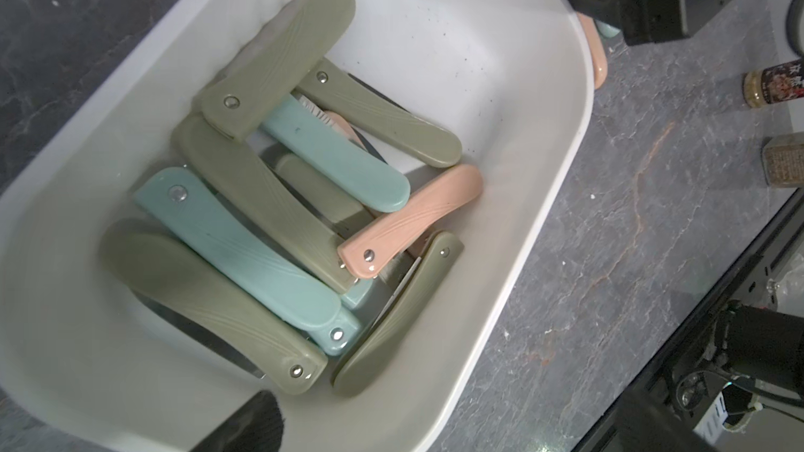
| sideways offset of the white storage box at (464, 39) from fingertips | 0.4 in to the right |
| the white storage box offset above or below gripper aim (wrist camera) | 2.8 in up |
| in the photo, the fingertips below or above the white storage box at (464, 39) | below |
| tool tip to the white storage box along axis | 7.3 in |
